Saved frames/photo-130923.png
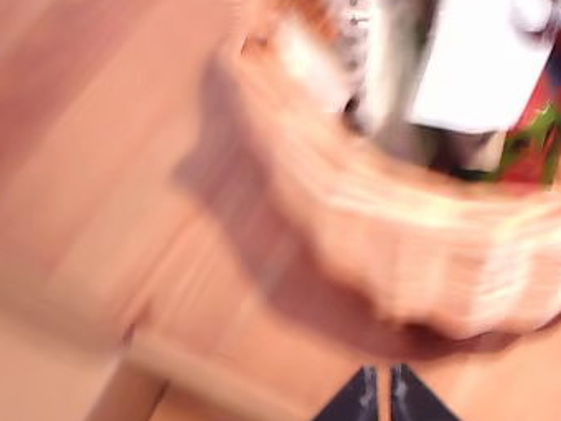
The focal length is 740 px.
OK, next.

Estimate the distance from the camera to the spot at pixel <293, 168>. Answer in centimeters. 24.3cm
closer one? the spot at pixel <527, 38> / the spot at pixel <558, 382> the spot at pixel <527, 38>
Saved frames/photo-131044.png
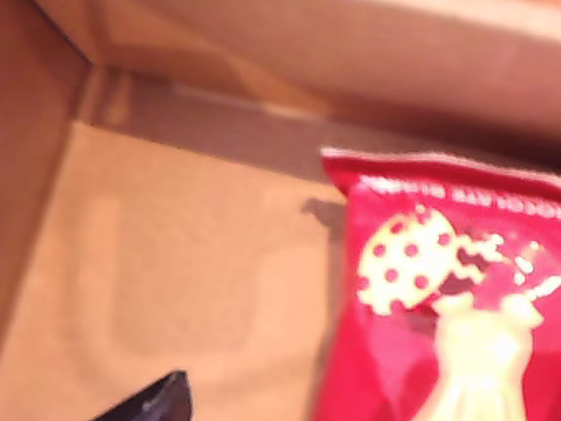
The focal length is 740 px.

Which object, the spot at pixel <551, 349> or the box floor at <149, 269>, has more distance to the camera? the box floor at <149, 269>
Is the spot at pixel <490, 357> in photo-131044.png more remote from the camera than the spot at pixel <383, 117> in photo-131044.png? no
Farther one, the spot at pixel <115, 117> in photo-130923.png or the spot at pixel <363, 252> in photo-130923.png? the spot at pixel <115, 117> in photo-130923.png
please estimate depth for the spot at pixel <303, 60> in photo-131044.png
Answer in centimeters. 14.9cm
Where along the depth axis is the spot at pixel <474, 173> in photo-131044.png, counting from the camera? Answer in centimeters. 14.5cm
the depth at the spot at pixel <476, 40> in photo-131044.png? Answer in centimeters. 11.9cm
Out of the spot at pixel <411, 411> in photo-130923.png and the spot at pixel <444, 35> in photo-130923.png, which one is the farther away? the spot at pixel <444, 35> in photo-130923.png
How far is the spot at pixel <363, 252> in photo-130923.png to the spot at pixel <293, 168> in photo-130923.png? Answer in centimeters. 4.0cm
